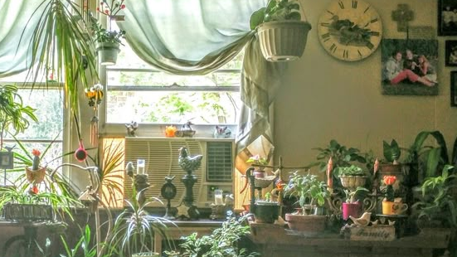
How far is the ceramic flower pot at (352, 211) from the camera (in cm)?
346.0
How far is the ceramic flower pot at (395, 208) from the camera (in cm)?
344.5
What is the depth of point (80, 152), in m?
3.69
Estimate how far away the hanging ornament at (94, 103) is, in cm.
395.2
